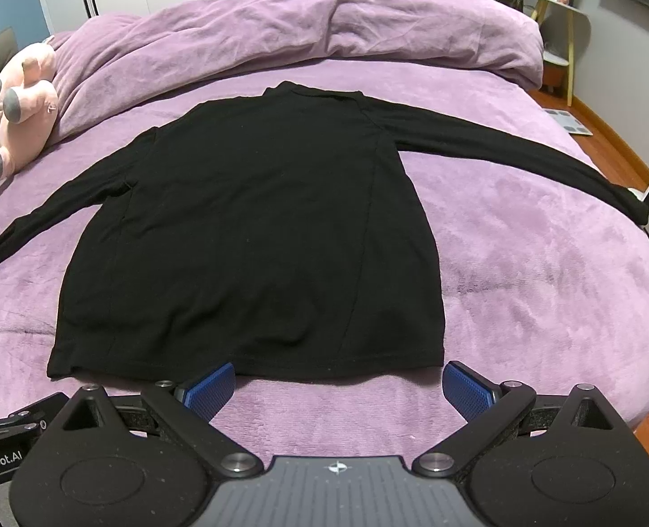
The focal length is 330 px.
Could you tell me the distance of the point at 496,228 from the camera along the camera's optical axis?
1.247ft

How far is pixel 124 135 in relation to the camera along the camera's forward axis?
61.6 cm

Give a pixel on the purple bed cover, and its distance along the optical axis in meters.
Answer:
(535, 260), 0.350 meters

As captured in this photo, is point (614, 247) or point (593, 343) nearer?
point (593, 343)

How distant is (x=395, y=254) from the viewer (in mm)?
375

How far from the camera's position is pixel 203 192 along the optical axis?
0.46 metres

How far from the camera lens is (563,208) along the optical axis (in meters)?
0.39

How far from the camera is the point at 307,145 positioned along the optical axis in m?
0.49

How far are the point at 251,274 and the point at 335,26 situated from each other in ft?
1.98

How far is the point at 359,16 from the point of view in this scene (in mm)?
597

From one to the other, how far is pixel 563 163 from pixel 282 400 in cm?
55.5

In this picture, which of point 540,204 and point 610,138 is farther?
point 610,138

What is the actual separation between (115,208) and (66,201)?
0.532 feet

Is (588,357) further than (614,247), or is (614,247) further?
(614,247)

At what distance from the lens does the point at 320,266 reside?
0.38 m

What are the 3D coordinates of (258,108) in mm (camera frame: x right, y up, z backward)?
(-120, 279, -552)

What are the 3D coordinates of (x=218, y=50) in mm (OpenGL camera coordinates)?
(-245, 491, -631)

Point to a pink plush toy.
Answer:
[19,112]

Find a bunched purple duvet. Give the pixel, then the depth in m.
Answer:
(311, 22), 0.606 m

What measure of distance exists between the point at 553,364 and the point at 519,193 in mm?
243
